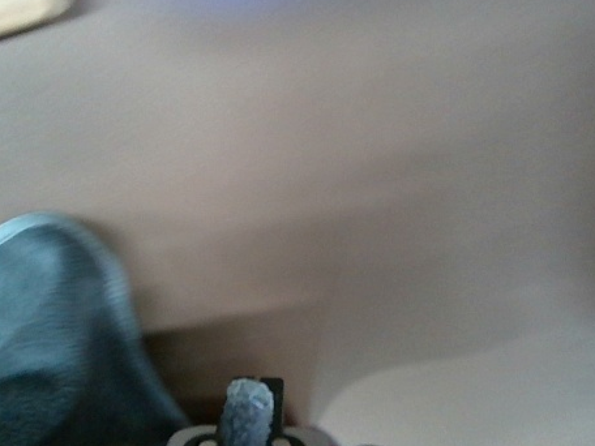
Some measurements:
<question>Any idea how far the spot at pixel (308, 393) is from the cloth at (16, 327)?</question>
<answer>Close to 12.6 cm.</answer>
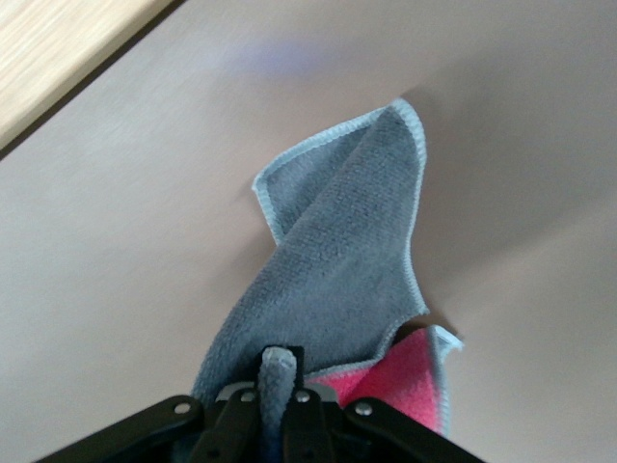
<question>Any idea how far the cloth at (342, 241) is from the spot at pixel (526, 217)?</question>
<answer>Close to 11.4 cm.</answer>
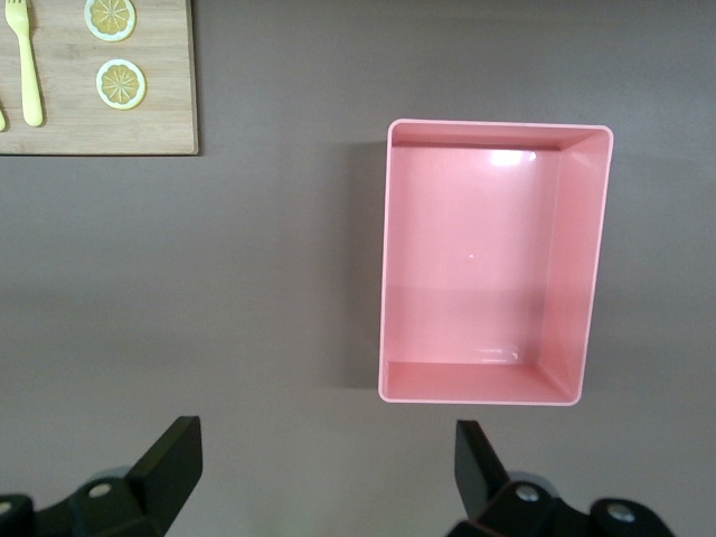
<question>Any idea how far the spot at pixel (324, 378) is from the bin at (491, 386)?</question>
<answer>Close to 22.7 cm.</answer>
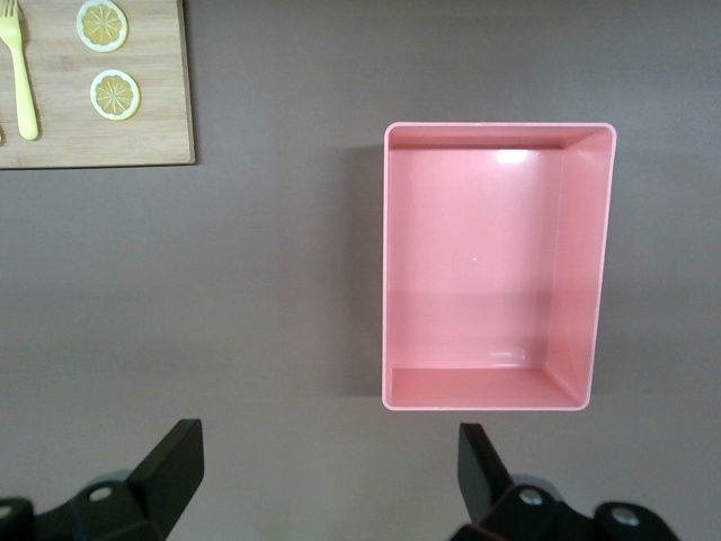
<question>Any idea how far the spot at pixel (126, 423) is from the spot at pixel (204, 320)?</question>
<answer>Close to 19.8 cm.</answer>
